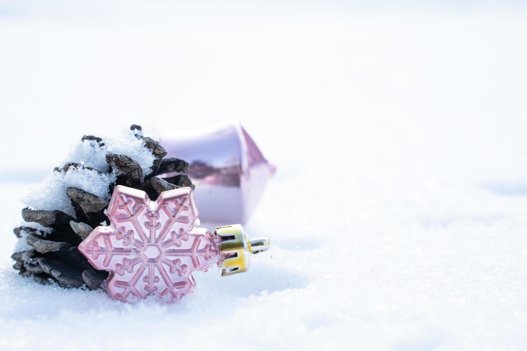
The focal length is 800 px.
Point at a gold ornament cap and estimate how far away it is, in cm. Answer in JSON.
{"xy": [237, 248], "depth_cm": 24.7}
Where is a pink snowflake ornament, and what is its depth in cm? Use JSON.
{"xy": [162, 245], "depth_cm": 24.7}
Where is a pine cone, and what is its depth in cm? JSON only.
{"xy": [88, 214], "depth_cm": 26.0}
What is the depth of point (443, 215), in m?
0.36
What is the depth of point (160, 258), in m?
0.25
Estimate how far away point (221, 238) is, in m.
0.25
